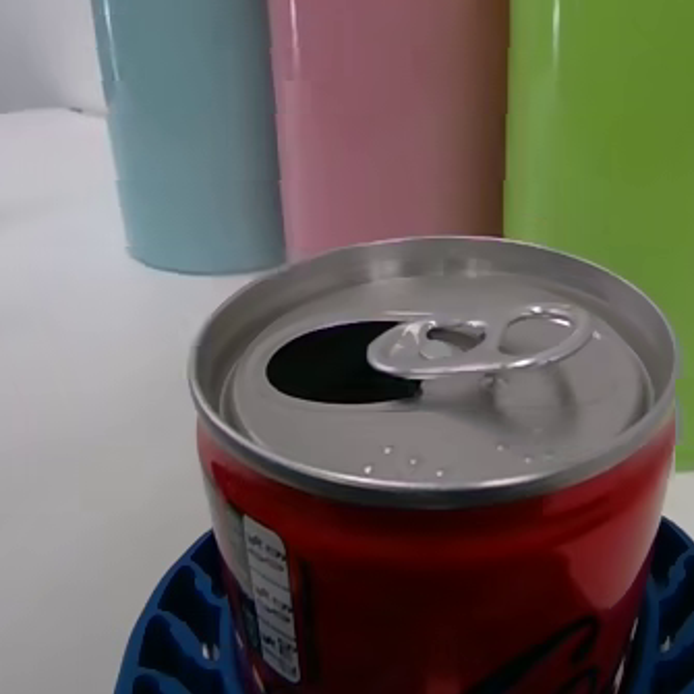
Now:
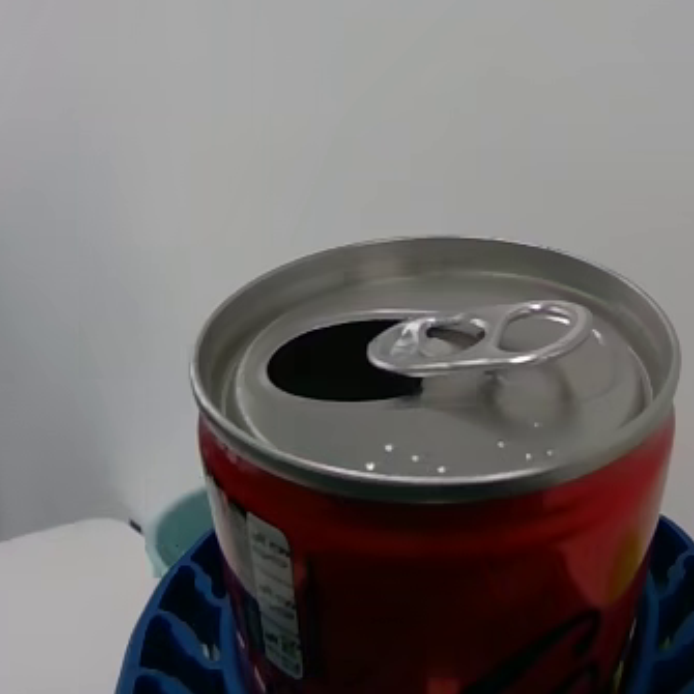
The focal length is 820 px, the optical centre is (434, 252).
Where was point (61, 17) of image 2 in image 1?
out of view
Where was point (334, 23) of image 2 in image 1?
out of view
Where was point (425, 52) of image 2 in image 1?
out of view
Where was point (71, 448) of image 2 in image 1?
[0, 58]
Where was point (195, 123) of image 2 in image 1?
out of view
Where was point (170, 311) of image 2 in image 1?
out of view
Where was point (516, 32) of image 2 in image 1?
out of view
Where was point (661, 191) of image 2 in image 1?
out of view
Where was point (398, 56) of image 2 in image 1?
out of view
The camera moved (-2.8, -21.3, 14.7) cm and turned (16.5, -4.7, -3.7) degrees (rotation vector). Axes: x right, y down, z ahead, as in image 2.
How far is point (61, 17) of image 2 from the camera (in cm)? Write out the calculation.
Same point in image 1: out of view, so can't triangulate
Depth ≈ 96.0 cm
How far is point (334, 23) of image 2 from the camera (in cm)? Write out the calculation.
Same point in image 1: out of view, so can't triangulate
Depth ≈ 63.8 cm
